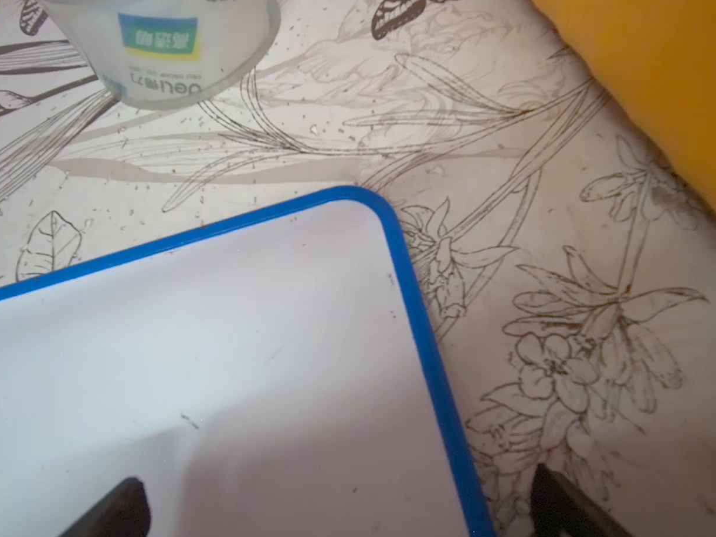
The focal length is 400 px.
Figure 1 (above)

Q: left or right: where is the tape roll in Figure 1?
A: left
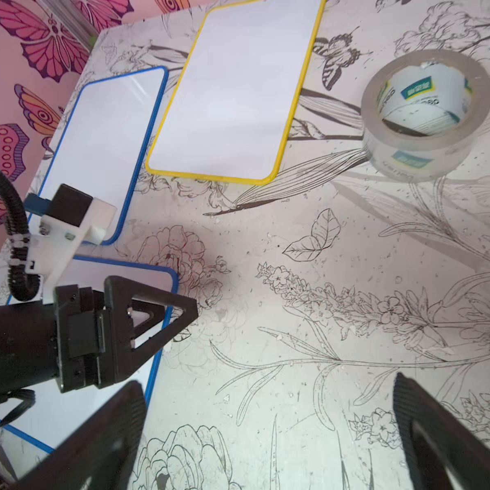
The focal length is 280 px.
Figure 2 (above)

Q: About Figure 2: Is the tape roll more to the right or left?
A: right
